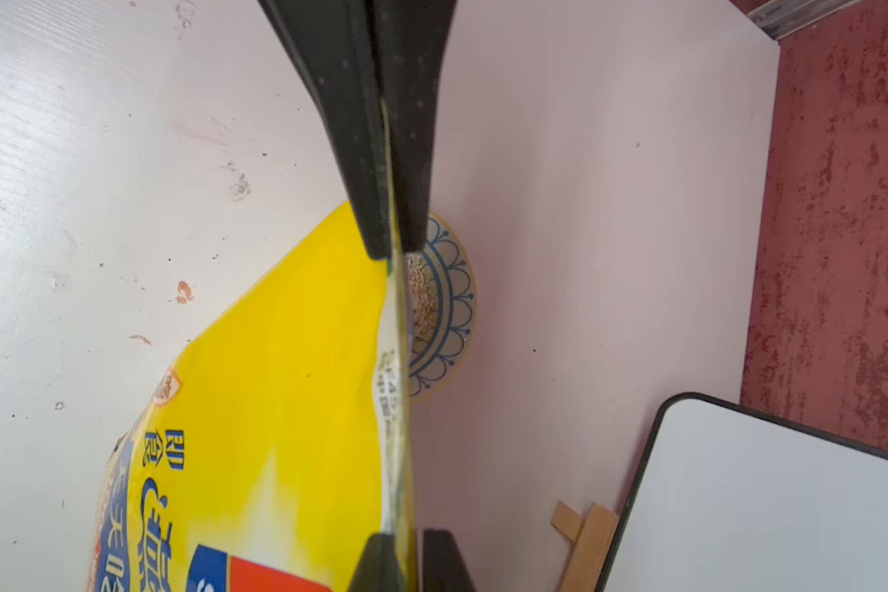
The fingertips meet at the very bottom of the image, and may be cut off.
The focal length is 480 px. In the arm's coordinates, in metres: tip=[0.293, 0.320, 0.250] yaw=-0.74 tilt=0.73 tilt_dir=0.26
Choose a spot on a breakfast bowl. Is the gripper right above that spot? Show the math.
Breakfast bowl: at (457, 314)
Going straight down, the gripper lands at: (407, 560)
Error right in the picture ≈ 0.125 m
Error up in the picture ≈ 0.064 m
Picture right, in the arm's axes = (cos(yaw), sin(yaw)) = (cos(-0.74), sin(-0.74)) = (0.738, -0.674)
Picture up, in the arm's axes = (-sin(yaw), cos(yaw)) = (0.674, 0.738)
Move = error right × picture right + error up × picture up = 0.125 × (0.738, -0.674) + 0.064 × (0.674, 0.738) = (0.135, -0.037) m
Target = tip + move = (0.293, 0.320) + (0.135, -0.037) = (0.428, 0.283) m
Length of the move = √(0.135² + (-0.037)²) = 0.140 m
Lined up (within 0.02 m)? 0.140 ≥ 0.02, so no
